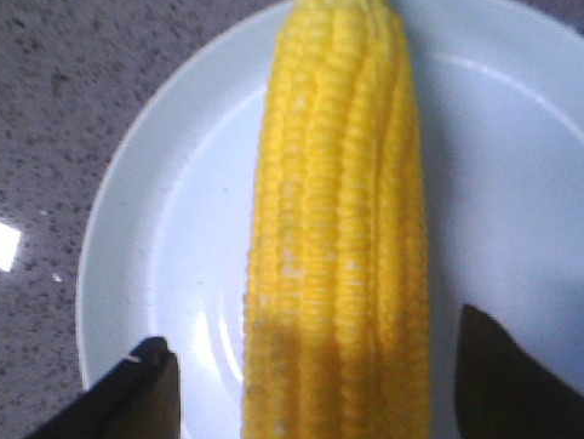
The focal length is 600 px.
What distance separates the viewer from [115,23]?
0.233 m

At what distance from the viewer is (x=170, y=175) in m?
0.205

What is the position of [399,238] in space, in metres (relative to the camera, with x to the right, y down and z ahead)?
(0.026, 0.004, 0.142)

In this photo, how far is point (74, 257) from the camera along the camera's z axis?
0.223 meters

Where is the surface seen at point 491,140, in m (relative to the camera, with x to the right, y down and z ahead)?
(0.060, -0.024, 0.177)

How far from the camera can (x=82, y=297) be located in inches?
7.70

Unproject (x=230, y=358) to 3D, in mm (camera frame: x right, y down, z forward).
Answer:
(-20, 45, 196)

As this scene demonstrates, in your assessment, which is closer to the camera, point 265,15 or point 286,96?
point 286,96

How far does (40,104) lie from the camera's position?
0.238 metres

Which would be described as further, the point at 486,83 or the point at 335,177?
the point at 486,83

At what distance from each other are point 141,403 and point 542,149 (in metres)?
0.132

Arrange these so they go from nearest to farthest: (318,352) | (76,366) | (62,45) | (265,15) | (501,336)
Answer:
(501,336) → (318,352) → (265,15) → (76,366) → (62,45)

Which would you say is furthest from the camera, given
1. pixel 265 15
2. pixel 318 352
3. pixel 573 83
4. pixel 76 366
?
pixel 76 366

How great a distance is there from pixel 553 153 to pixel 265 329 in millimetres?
97

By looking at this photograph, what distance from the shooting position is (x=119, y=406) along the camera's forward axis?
0.289 feet

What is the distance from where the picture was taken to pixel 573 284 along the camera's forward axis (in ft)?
0.547

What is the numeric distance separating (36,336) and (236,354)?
0.081 meters

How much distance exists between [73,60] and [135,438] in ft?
0.601

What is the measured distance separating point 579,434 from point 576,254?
0.103 meters

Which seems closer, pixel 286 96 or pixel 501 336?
pixel 501 336

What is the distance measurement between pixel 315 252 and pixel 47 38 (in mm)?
167

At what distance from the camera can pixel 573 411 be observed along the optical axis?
0.081 metres

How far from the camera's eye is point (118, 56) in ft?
0.756
